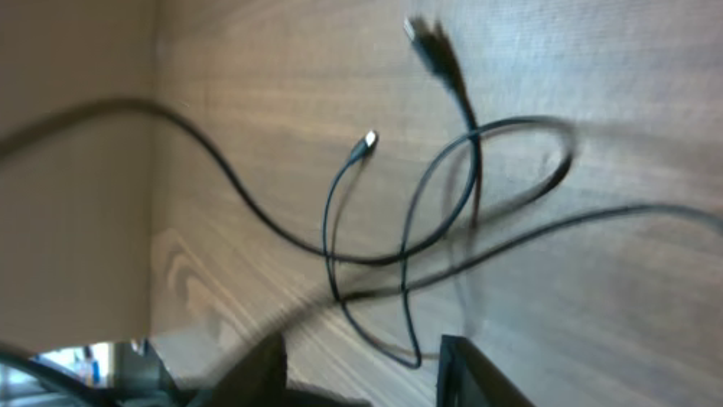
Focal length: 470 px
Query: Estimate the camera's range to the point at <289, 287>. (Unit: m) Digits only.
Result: 0.425
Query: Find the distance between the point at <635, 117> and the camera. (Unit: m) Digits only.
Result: 0.187
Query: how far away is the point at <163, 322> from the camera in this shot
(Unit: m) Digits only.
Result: 0.768
